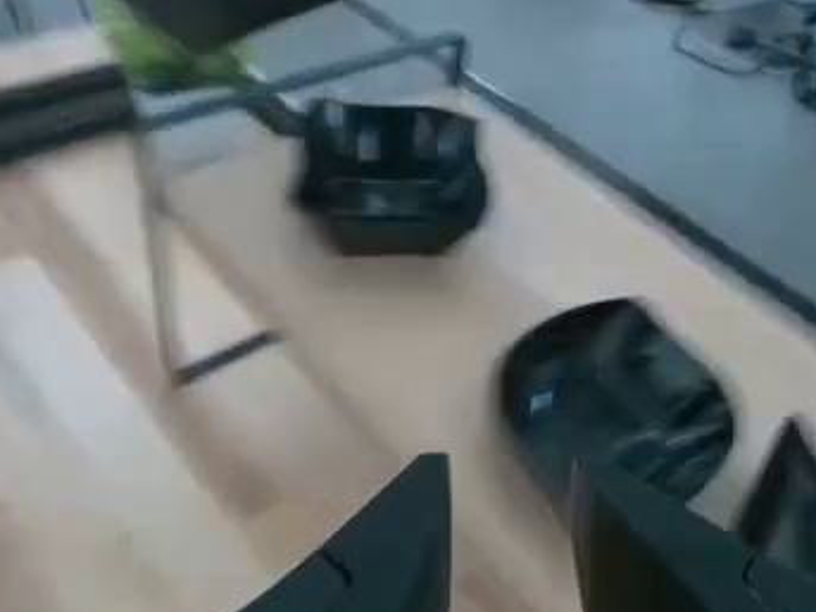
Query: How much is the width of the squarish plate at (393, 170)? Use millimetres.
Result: About 85mm.
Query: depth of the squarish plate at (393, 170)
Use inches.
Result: That's 14.2in.
